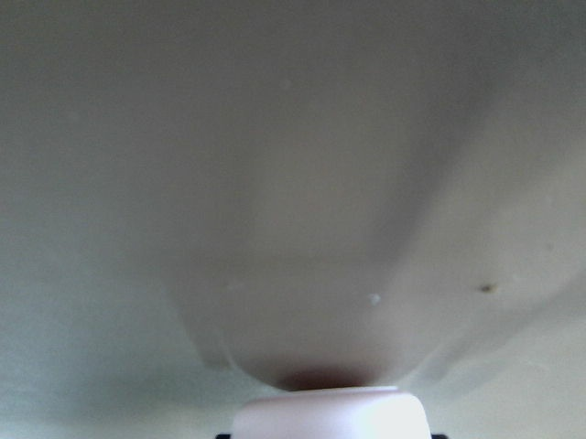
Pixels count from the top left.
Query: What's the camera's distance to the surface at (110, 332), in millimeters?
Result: 107 millimeters
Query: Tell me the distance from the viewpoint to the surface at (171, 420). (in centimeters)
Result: 17.9 centimeters
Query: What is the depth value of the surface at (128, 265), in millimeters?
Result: 82 millimeters
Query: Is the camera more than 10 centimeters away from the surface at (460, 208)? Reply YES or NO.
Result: NO
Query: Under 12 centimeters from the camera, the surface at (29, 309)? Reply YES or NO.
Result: YES
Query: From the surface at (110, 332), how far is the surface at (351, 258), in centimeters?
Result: 6.6 centimeters
